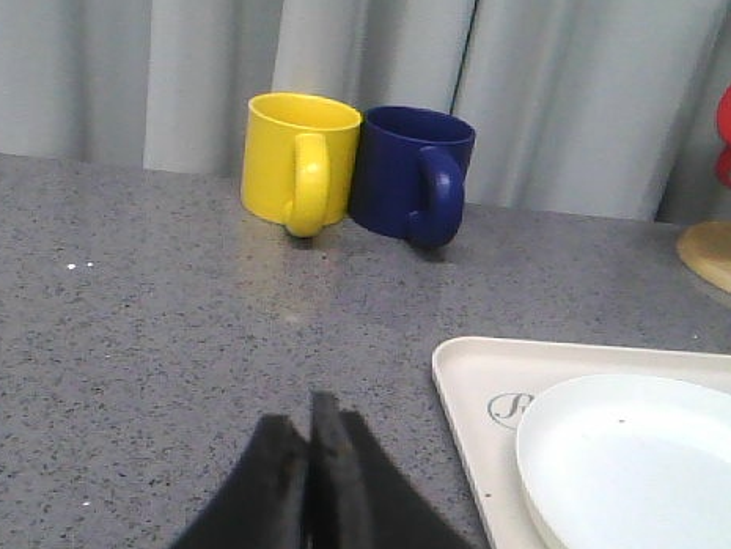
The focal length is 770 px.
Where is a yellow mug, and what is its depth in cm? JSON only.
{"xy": [299, 134], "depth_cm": 55.9}
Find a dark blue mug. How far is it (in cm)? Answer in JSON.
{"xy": [415, 151], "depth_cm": 56.4}
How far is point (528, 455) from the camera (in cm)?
37.9
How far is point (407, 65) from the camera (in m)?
0.627
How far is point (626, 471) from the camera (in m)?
0.388
